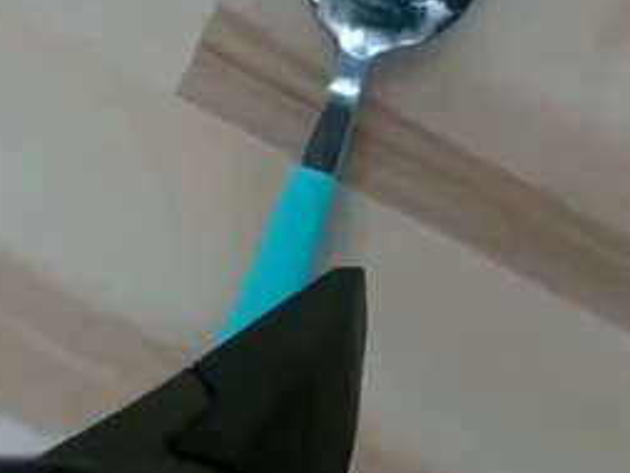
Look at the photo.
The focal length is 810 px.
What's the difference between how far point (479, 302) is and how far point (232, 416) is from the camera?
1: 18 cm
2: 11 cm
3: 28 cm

2

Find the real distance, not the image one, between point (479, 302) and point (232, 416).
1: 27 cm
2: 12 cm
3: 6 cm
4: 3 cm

2

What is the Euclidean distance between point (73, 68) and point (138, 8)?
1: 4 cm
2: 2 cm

2

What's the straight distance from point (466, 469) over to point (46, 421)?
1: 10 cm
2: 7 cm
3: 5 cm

1

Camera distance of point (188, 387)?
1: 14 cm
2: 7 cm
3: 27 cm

2

